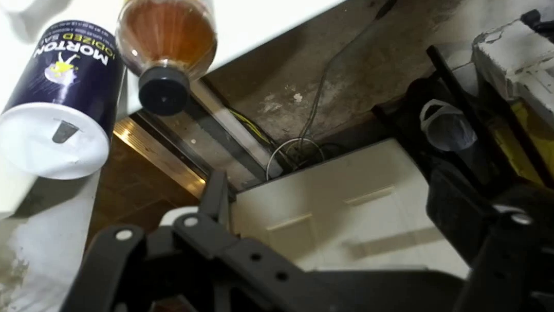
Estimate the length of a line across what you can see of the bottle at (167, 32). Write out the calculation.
Actual size ≈ 6.1 cm
Endpoints: (116, 32), (216, 32)
Size in pixels = 216 - 116 = 100 px
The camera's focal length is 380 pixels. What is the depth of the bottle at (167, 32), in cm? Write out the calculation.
Distance from the camera = focal length * actual size / size in pixels = 380 * 6.1 / 100 = 23.2 cm
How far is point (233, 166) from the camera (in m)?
1.69
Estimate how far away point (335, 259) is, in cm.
137.4
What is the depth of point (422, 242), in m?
1.28
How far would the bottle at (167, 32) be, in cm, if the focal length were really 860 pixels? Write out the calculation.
Distance from the camera = focal length * actual size / size in pixels = 860 * 6.1 / 100 = 52.5 cm
